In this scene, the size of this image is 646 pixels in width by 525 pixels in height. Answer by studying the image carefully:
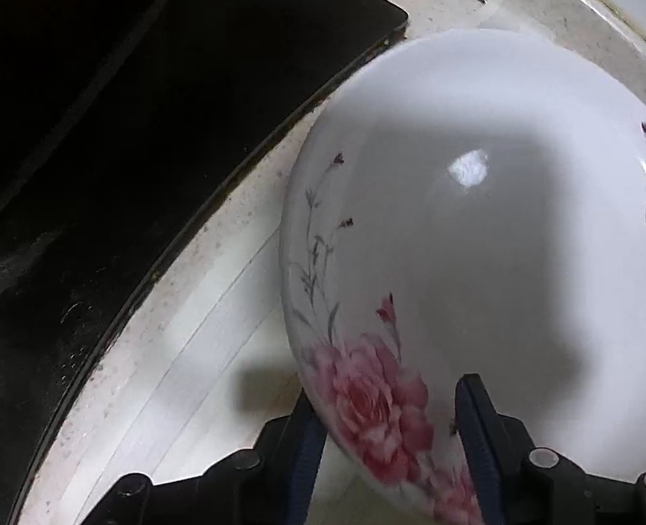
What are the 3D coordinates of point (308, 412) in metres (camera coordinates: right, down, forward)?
(-0.005, 0.039, 0.097)

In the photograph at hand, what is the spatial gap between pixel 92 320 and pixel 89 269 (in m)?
0.021

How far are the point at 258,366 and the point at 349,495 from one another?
6.3 centimetres

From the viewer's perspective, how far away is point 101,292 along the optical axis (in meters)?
0.138

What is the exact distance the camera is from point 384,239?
0.136 metres

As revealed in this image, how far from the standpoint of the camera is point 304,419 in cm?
9.4

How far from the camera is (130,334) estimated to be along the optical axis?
14.2 centimetres

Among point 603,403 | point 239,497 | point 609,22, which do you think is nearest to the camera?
point 239,497

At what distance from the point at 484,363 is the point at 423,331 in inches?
1.14

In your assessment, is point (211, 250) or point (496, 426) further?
point (211, 250)

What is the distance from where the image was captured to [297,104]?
0.163 m

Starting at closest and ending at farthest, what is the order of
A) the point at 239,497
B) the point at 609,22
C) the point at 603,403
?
the point at 239,497, the point at 603,403, the point at 609,22

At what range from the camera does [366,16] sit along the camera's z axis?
18.1cm

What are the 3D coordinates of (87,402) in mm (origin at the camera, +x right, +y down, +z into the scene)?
(-103, 57, 135)

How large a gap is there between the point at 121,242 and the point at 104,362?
49mm

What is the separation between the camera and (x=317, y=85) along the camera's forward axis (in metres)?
0.166

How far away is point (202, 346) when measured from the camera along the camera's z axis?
0.145m

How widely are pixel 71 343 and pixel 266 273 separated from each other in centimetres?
9.0

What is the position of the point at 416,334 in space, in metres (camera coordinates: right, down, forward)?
(0.032, 0.025, 0.130)

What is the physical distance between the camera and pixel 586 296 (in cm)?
13.7

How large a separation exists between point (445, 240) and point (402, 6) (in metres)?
0.162

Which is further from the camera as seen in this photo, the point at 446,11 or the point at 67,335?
the point at 446,11
